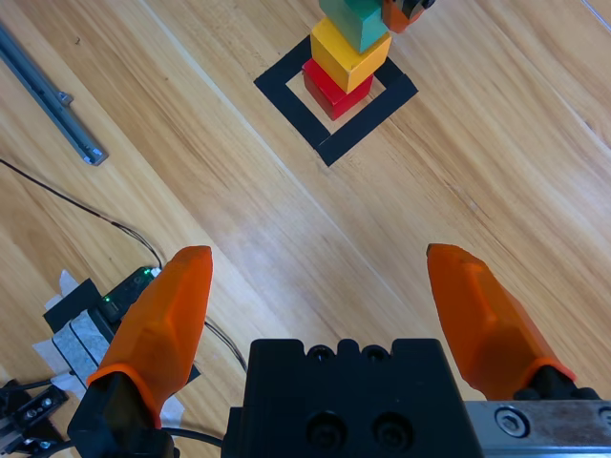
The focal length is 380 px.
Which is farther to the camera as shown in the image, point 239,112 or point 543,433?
point 239,112

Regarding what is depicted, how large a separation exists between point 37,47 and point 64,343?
27.1cm

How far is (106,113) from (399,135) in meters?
0.26

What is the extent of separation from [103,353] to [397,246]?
266mm

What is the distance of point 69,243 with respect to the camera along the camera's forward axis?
338 millimetres

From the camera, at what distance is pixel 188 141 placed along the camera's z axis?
0.33 m

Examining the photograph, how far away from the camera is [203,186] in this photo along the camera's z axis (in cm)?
33.2

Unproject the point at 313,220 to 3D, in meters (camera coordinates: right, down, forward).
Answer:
(0.007, -0.014, 0.327)

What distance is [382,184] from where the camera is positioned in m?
0.32

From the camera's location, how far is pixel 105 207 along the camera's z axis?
0.34 m

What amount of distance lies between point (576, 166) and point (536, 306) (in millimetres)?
124

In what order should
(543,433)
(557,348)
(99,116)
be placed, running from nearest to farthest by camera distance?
1. (543,433)
2. (557,348)
3. (99,116)

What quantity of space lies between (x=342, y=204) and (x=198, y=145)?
0.14 metres

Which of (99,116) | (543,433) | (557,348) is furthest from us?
(99,116)

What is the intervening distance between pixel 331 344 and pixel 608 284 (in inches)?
9.43

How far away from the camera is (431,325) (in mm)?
320

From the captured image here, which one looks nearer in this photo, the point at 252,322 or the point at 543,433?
the point at 543,433

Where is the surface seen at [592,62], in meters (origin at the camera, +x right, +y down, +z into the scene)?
(0.244, -0.148, 0.315)

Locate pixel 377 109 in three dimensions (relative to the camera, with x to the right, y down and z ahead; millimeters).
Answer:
(63, -111, 325)

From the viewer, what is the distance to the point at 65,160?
0.34 metres

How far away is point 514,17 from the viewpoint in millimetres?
319

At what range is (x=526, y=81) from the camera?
0.32m

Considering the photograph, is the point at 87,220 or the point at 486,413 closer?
the point at 486,413
